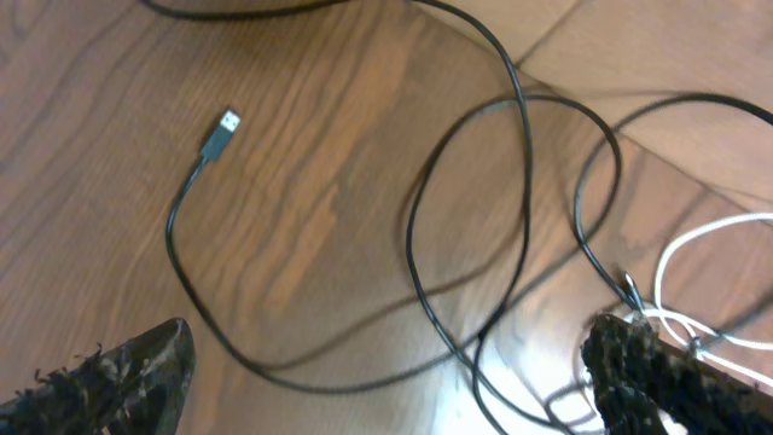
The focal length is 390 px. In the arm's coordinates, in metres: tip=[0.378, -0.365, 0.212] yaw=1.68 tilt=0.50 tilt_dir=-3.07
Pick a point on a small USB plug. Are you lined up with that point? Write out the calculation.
Small USB plug: at (221, 137)
Going straight down, the gripper lands at: (379, 278)
Gap right in the image ≈ -0.125 m
Gap up in the image ≈ 0.111 m
Image right, in the arm's axes = (cos(yaw), sin(yaw)) = (cos(1.68), sin(1.68)) = (-0.109, 0.994)
Image up, in the arm's axes = (-sin(yaw), cos(yaw)) = (-0.994, -0.109)
Move = gap right · image right + gap up · image up = -0.125 · (-0.109, 0.994) + 0.111 · (-0.994, -0.109) = (-0.097, -0.136) m
Target = tip + move = (0.378, -0.365) + (-0.097, -0.136) = (0.281, -0.501) m
Length of the move = √((-0.097)² + (-0.136)²) = 0.167 m
Lined up (within 0.02 m)? 0.167 ≥ 0.02, so no
